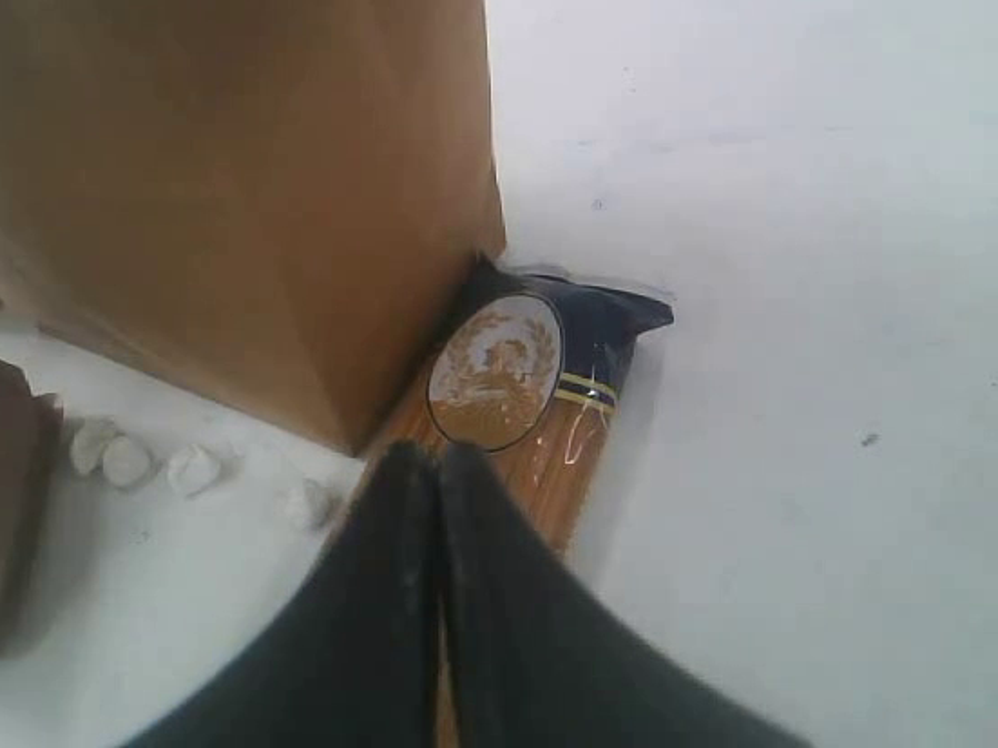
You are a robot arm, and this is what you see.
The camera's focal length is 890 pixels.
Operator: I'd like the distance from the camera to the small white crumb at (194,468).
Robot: about 37.7 centimetres
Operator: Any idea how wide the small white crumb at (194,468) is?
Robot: about 2.1 centimetres
